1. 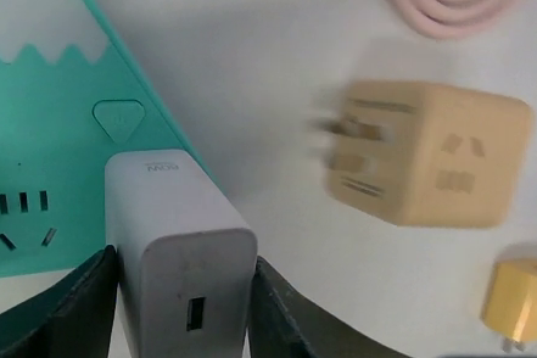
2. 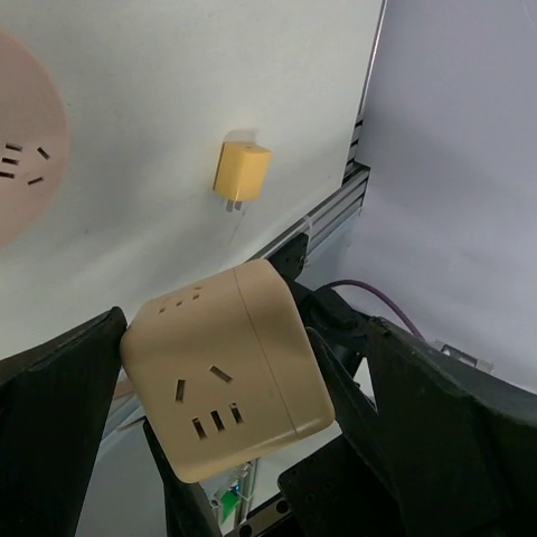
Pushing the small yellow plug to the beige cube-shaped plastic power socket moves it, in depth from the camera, closer
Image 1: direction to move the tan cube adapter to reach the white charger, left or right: left
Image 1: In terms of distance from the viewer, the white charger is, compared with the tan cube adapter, closer.
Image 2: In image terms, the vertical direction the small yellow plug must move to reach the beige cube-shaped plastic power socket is down.
